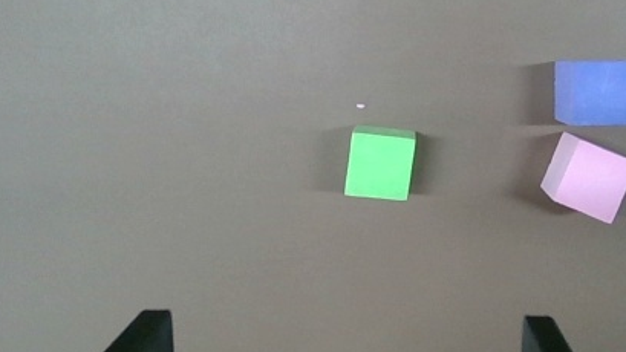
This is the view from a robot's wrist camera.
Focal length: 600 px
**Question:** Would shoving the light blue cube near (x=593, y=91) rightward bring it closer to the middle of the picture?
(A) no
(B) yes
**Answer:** (A)

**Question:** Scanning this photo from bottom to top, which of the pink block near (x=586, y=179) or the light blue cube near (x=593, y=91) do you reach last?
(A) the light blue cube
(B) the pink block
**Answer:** (A)

